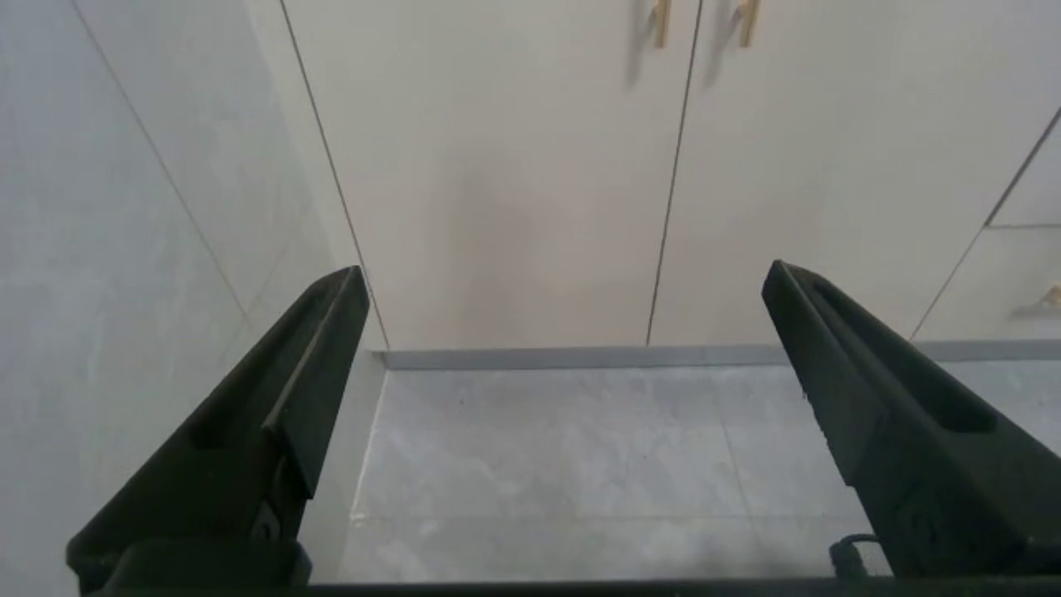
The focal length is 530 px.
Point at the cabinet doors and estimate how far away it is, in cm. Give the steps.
Location: (498, 166)
Edge pixels: (339, 174), (670, 174)
Size in the image = 670 - 339 = 331 px
Actual size: about 39.3 cm
Distance from the camera = focal length * actual size / size in the image = 530 * 39.3 / 331 = 62.9 cm
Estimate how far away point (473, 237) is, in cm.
69.3
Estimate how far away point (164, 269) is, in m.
0.429
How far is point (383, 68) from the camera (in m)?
0.546
